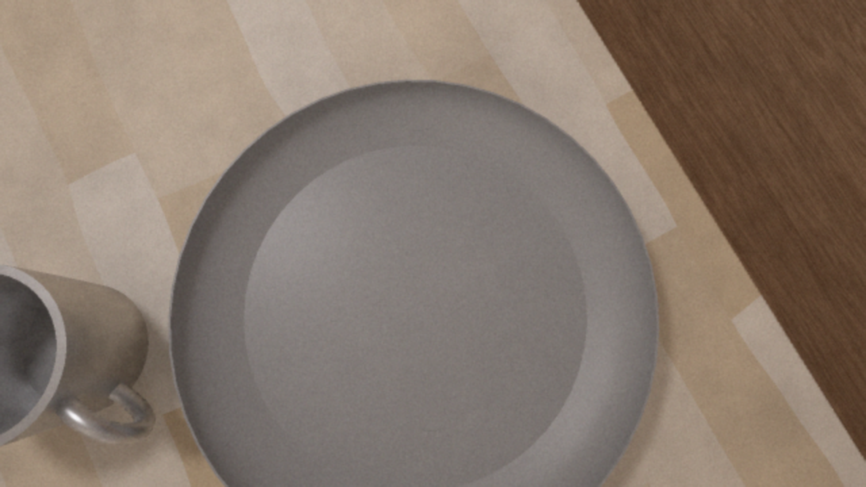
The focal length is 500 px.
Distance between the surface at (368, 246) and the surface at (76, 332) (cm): 14.9
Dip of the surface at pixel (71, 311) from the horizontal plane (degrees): 88
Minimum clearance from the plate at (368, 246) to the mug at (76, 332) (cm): 1.7
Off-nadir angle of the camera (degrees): 9
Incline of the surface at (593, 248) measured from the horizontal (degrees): 27
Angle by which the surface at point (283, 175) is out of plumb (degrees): 61
